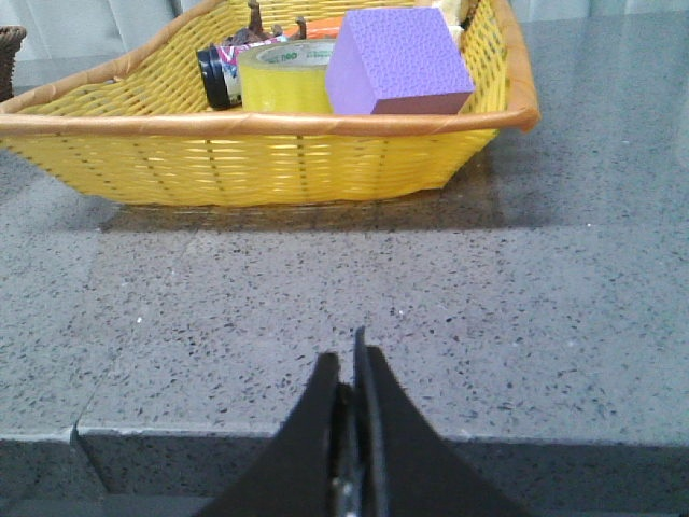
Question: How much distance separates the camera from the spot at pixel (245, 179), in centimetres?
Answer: Approximately 29.2 cm.

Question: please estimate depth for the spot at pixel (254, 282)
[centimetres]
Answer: Approximately 25.4 cm.

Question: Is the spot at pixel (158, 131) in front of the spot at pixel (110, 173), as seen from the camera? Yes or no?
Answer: Yes.

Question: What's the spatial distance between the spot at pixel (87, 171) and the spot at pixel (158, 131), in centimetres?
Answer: Approximately 7.3 cm.

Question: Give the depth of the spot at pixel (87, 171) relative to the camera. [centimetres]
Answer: Approximately 31.1 cm.

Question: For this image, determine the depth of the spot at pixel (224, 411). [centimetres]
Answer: Approximately 18.9 cm.

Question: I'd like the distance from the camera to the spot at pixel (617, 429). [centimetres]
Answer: Approximately 16.9 cm.

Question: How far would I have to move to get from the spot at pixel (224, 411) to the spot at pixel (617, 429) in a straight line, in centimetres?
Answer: Approximately 13.0 cm.

